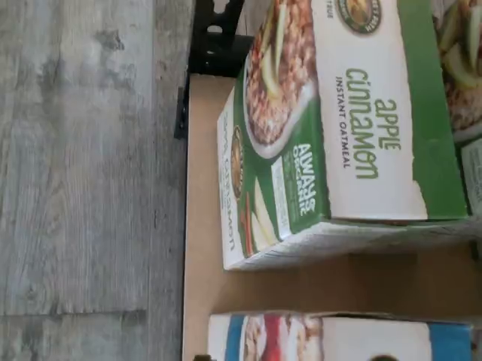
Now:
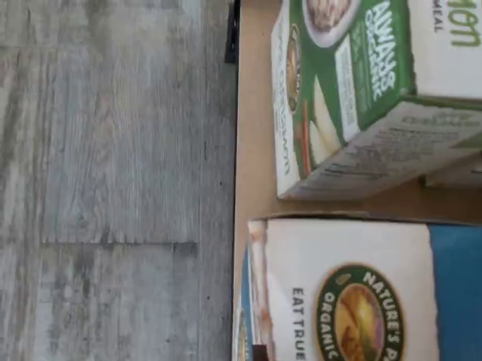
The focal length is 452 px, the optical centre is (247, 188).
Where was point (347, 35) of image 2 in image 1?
[280, 157]
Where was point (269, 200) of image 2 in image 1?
[217, 270]
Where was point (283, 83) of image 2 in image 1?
[228, 170]
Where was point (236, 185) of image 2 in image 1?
[185, 257]
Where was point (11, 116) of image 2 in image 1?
out of view
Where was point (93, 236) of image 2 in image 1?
[41, 307]
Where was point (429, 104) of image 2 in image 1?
[341, 223]
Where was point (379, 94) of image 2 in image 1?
[304, 212]
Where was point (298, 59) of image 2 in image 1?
[241, 157]
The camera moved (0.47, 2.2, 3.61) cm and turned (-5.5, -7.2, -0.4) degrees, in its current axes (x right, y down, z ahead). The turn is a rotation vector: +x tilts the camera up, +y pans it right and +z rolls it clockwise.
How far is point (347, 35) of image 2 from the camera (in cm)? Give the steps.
Match in image 1: (280, 157)
Lens distortion: small
With the camera's turn undone = (280, 157) rotated by (5.5, 7.2, 0.4) degrees = (339, 112)
Parallax in y = 112 - 35 = 77 px
Pixels from centre = 112 - 188 = -76 px
Depth = (focal length · move down - pixels from centre · move ahead) / parallax = (452 · 2.2 - (-76) · 3.61) / 77 = (994.4 - (-274.36)) / 77 = 1268.76 / 77 = 16.5 cm
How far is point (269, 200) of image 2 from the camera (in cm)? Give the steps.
Match in image 1: (217, 270)
Lens distortion: small
With the camera's turn undone = (217, 270) rotated by (5.5, 7.2, 0.4) degrees = (274, 226)
Parallax in y = 226 - 200 = 26 px
Pixels from centre = 226 - 188 = 38 px
Depth = (focal length · move down - pixels from centre · move ahead) / parallax = (452 · 2.2 - 38 · 3.61) / 26 = (994.4 - 137.18) / 26 = 857.22 / 26 = 33.0 cm
